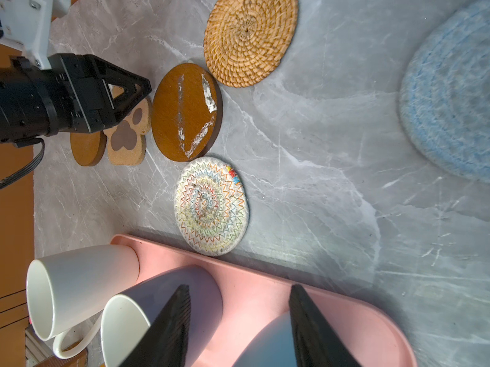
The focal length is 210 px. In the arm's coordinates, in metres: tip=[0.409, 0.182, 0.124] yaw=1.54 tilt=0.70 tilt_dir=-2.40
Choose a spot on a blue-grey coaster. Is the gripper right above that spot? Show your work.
Blue-grey coaster: at (471, 95)
Spot straight below the gripper: (302, 237)
Error right in the picture ≈ 0.109 m
Error up in the picture ≈ 0.099 m
Picture right, in the arm's axes = (cos(yaw), sin(yaw)) = (cos(1.54), sin(1.54)) = (0.031, 1.000)
Picture up, in the arm's axes = (-sin(yaw), cos(yaw)) = (-1.000, 0.031)
Move = error right × picture right + error up × picture up = 0.109 × (0.031, 1.000) + 0.099 × (-1.000, 0.031) = (-0.096, 0.112) m
New position = tip + move = (0.409, 0.182) + (-0.096, 0.112) = (0.313, 0.294) m
Length of the move = √((-0.096)² + 0.112²) = 0.148 m
Lined up (within 0.02 m)? 0.148 ≥ 0.02, so no
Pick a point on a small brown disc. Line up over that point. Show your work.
Small brown disc: at (86, 150)
Spot straight below the gripper: (302, 237)
Error right in the picture ≈ -0.371 m
Error up in the picture ≈ 0.102 m
Picture right, in the arm's axes = (cos(yaw), sin(yaw)) = (cos(1.54), sin(1.54)) = (0.031, 1.000)
Picture up, in the arm's axes = (-sin(yaw), cos(yaw)) = (-1.000, 0.031)
Move = error right × picture right + error up × picture up = -0.371 × (0.031, 1.000) + 0.102 × (-1.000, 0.031) = (-0.114, -0.368) m
New position = tip + move = (0.409, 0.182) + (-0.114, -0.368) = (0.295, -0.186) m
Length of the move = √((-0.114)² + (-0.368)²) = 0.385 m
Lined up already (within 0.02 m)? 0.385 ≥ 0.02, so no
